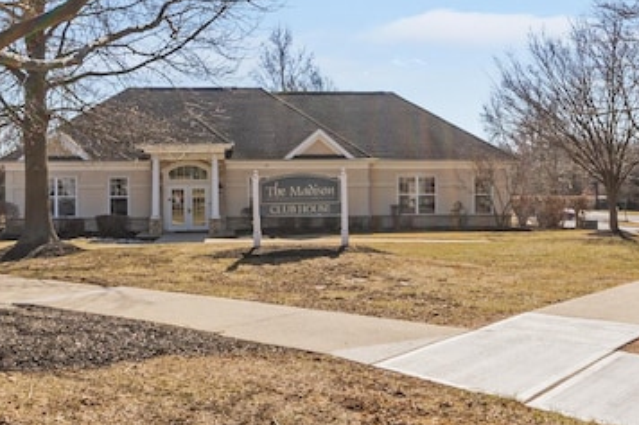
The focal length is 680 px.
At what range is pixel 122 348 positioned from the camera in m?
6.09

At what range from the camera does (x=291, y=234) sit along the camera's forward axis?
1061 inches

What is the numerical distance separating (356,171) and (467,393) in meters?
24.5

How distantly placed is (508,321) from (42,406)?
221 inches

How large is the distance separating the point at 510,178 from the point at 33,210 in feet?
69.5

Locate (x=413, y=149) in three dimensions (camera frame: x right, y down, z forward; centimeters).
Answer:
(418, -286, 3091)

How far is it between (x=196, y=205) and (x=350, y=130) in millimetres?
8267

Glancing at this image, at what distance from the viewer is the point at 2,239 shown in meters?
25.8

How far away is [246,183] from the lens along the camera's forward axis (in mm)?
28730

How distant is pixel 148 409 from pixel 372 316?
4457mm

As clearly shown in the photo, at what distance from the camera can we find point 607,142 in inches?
1053

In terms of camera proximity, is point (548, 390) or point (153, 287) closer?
point (548, 390)

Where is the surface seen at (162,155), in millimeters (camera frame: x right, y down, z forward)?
(-6369, -2330, 26889)

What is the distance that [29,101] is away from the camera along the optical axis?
14.4 m

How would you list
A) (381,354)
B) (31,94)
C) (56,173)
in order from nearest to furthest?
1. (381,354)
2. (31,94)
3. (56,173)

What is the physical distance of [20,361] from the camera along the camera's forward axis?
17.5 ft

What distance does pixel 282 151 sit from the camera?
2898 centimetres

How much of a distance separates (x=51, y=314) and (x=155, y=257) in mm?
7828

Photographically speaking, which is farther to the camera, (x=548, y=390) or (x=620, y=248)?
(x=620, y=248)

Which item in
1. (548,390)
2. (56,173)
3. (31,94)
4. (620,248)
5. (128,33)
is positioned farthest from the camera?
(56,173)

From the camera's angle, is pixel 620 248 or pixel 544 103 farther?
pixel 544 103

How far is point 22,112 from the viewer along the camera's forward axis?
14.5 meters

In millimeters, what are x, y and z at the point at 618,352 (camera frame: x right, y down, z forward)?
(2811, 1316, 6787)
